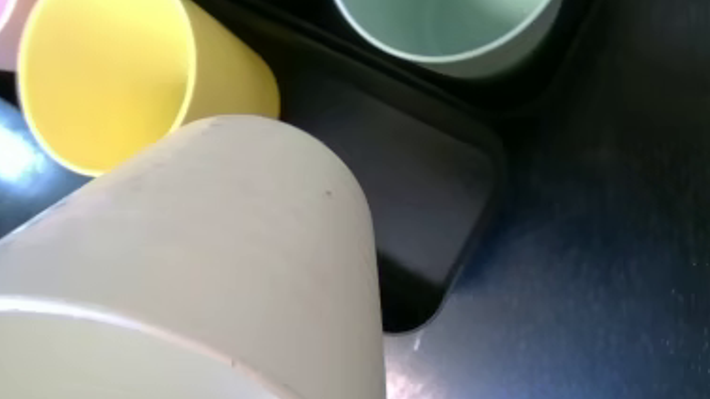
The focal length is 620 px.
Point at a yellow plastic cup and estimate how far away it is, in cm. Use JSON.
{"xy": [138, 68], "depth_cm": 25.6}
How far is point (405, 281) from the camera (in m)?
0.273
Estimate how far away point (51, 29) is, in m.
0.229
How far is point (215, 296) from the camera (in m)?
0.081
